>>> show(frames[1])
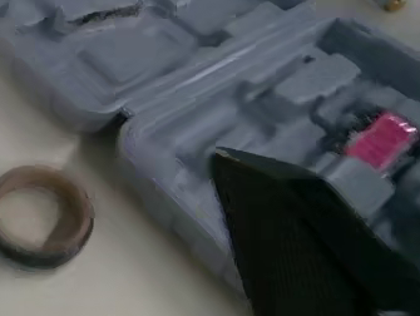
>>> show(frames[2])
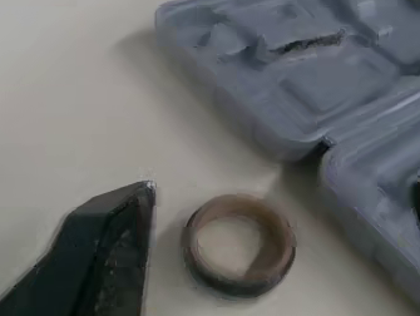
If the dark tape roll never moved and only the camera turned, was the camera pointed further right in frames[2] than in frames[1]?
no
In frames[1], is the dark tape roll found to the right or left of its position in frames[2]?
left
